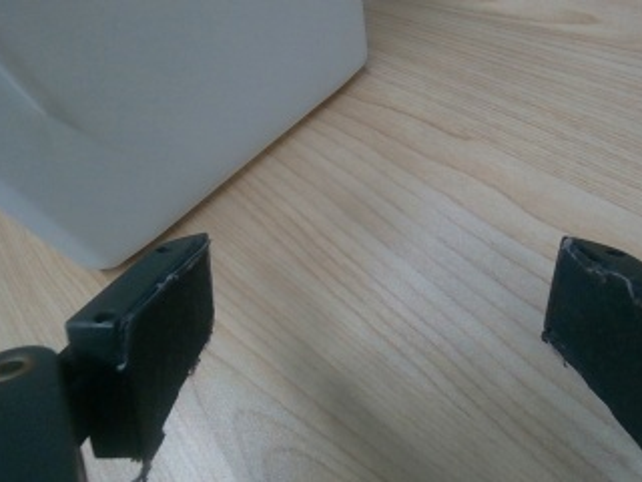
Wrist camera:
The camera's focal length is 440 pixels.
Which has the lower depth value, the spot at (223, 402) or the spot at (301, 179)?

spot at (223, 402)

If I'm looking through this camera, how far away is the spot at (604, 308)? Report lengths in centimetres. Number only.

7.5

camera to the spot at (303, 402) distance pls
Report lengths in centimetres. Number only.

12.8

